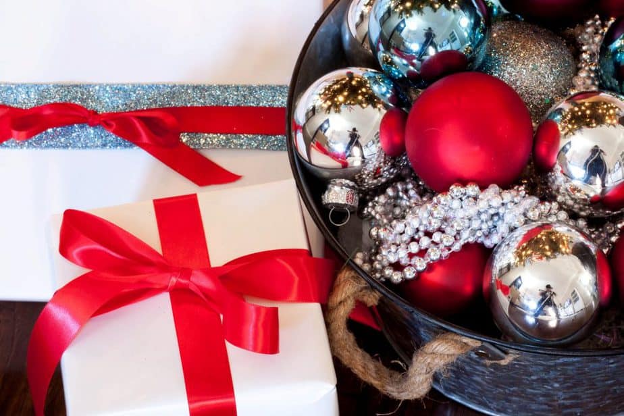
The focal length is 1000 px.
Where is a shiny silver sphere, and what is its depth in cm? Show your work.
Pixel: (545, 285)
Opposite edges: (545, 224), (545, 344)
Size in the image = 344 - 224 = 120 px
Real size ≈ 6.2 cm
Distance = focal length × real size / size in the image = 1000 × 6.2 / 120 = 51.7 cm
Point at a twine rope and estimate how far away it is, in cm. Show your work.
Pixel: (372, 366)
Opposite edges: (327, 305), (506, 363)
Size in the image = √((506 - 327)² + (363 - 305)²) = 188 px
Real size ≈ 10.6 cm
Distance = focal length × real size / size in the image = 1000 × 10.6 / 188 = 56.4 cm
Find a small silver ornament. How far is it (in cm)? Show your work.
Pixel: (346, 127)
Opposite edges: (343, 69), (350, 179)
Size in the image = √((350 - 343)² + (179 - 69)²) = 110 px
Real size ≈ 6.3 cm
Distance = focal length × real size / size in the image = 1000 × 6.3 / 110 = 57.3 cm
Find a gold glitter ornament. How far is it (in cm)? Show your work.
Pixel: (530, 64)
Opposite edges: (494, 25), (562, 98)
Size in the image = √((562 - 494)² + (98 - 25)²) = 100 px
Real size ≈ 6.0 cm
Distance = focal length × real size / size in the image = 1000 × 6.0 / 100 = 60.0 cm
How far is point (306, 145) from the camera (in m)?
0.57
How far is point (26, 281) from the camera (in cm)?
65.4
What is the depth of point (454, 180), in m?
0.55
